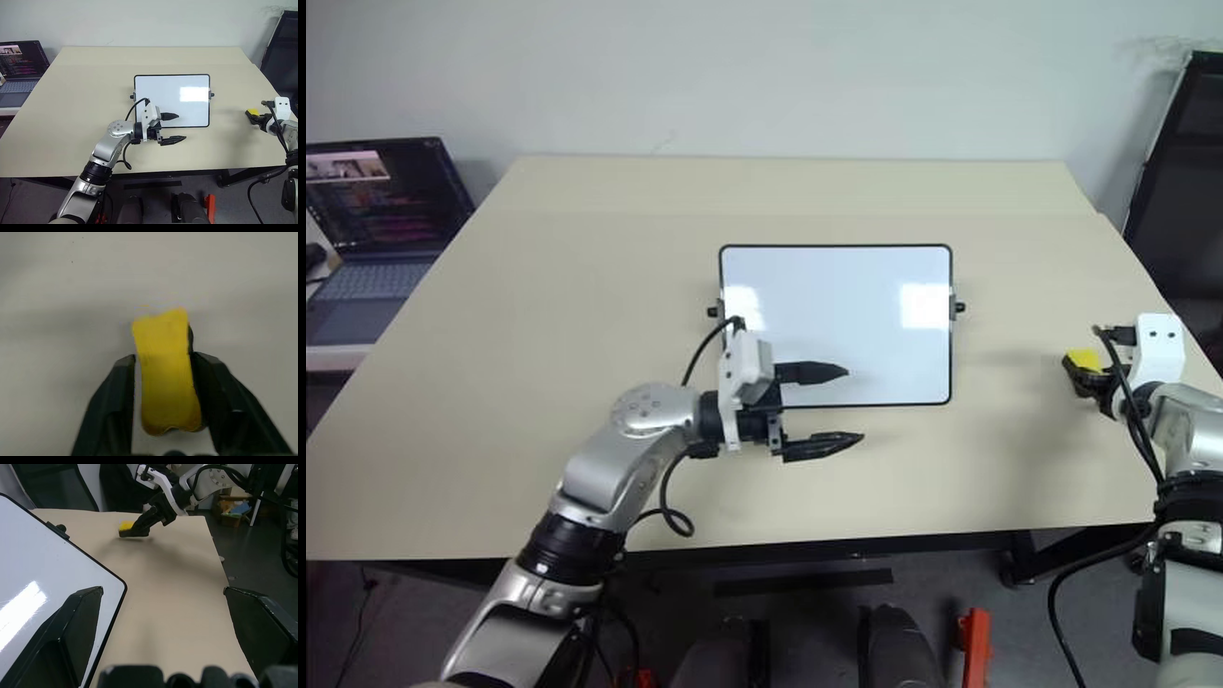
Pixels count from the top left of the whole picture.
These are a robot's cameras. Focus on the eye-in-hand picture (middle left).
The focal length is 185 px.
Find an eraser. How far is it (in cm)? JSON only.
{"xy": [166, 367], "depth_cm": 8.8}
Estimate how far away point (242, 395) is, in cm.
6.6
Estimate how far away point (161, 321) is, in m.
0.098
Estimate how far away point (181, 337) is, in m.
0.094
